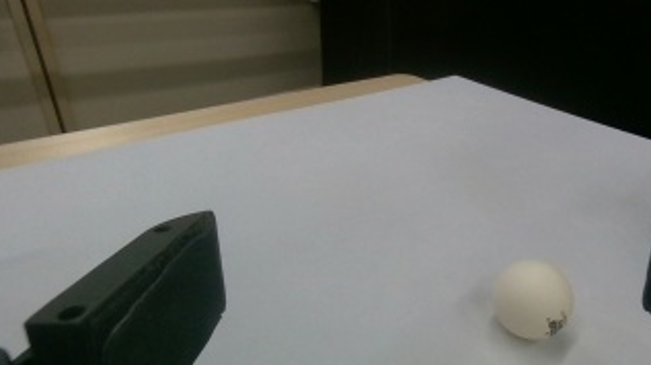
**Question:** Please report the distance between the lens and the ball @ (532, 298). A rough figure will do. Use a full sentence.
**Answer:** The camera is separated from the ball @ (532, 298) by 21 centimeters.

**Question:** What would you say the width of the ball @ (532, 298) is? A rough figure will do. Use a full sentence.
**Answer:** The real-world width of the ball @ (532, 298) is close to 4 centimeters.

